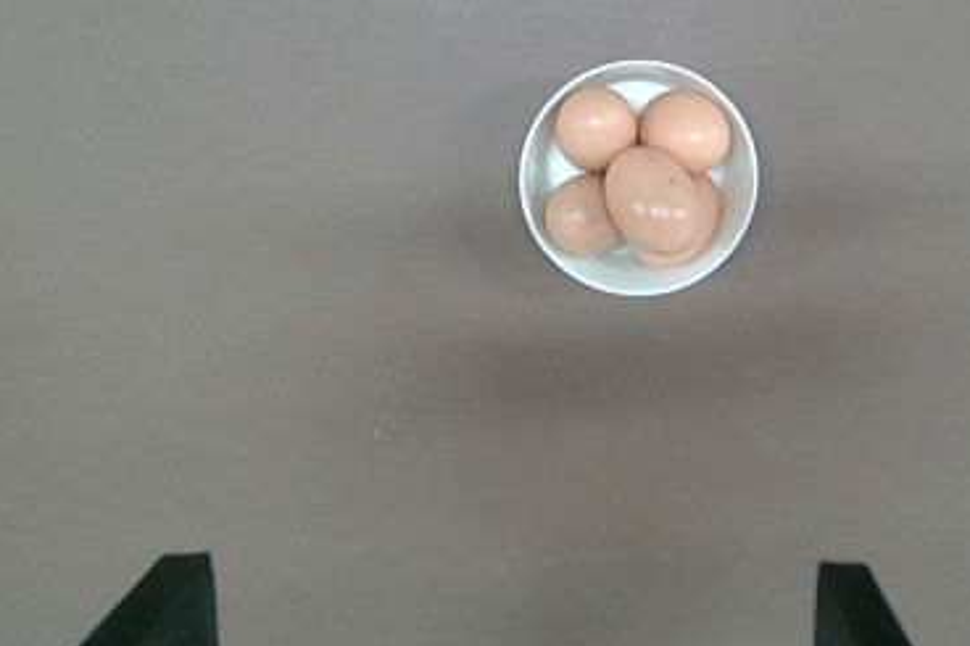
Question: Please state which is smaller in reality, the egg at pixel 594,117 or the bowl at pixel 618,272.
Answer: the egg

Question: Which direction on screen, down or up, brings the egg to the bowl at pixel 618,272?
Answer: down

